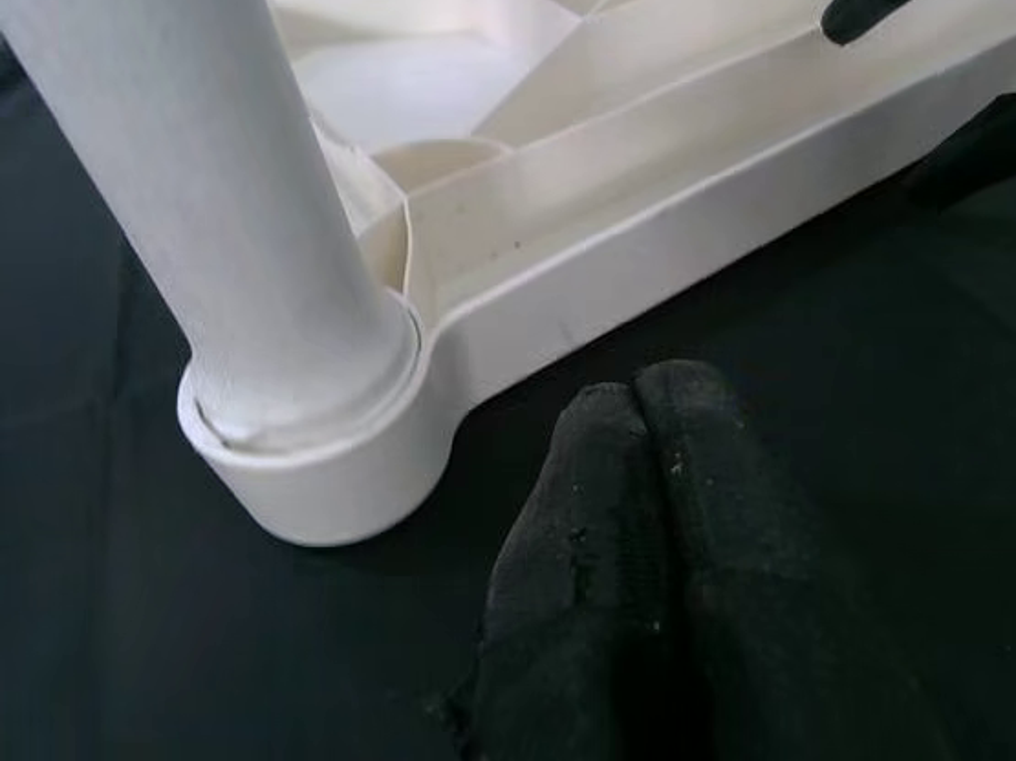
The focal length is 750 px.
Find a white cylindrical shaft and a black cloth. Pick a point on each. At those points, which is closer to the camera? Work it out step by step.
White cylindrical shaft: pixel (136, 21), depth ≈ 10.6 cm
Black cloth: pixel (954, 375), depth ≈ 20.8 cm
Compare the depths: 10.6 < 20.8
Answer: white cylindrical shaft
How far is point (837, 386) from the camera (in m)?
0.206
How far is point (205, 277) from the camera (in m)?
0.134
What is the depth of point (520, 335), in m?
0.195
